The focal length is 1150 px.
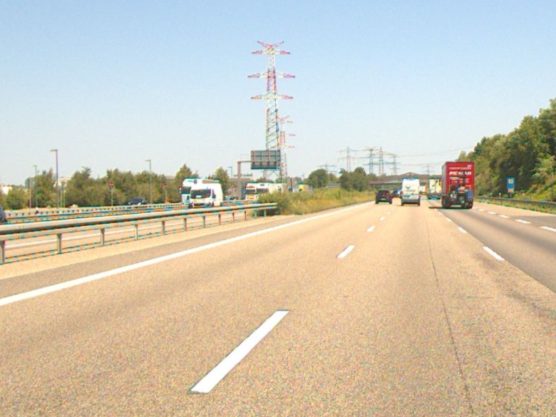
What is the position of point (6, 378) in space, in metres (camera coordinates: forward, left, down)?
(9.89, 2.20, 1.33)

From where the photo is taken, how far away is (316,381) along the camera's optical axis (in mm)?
9702

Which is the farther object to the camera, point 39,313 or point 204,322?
point 39,313

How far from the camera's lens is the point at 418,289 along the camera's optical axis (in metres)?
18.7

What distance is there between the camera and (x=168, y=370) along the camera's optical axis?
10.3 meters

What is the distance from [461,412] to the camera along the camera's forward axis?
8228 millimetres

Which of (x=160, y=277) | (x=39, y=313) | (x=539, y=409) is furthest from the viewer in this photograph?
(x=160, y=277)

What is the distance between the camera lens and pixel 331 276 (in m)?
21.6

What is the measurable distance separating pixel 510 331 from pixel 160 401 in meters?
5.35

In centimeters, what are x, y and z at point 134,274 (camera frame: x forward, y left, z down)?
(2222, 266, 116)

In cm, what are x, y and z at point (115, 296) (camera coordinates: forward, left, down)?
(1745, 236, 123)

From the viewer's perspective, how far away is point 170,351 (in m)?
11.5

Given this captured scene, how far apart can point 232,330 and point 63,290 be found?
6.22 metres

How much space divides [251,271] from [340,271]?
5.65 feet

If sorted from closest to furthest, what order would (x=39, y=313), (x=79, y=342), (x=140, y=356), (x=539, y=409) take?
(x=539, y=409), (x=140, y=356), (x=79, y=342), (x=39, y=313)

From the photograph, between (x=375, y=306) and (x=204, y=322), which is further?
(x=375, y=306)

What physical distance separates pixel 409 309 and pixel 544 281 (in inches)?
209

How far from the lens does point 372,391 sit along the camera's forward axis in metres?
9.12

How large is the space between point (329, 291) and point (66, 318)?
4.86 m

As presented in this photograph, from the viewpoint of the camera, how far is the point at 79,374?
10106 mm

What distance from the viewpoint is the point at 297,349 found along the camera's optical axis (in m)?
11.5

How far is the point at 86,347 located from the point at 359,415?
4.40 m

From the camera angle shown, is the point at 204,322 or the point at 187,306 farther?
the point at 187,306
